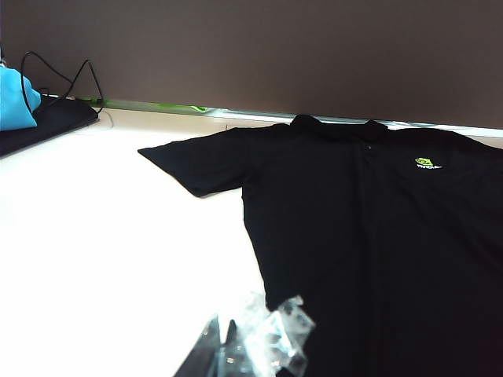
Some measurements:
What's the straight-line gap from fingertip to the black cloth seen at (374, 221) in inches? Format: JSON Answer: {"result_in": 14.5}
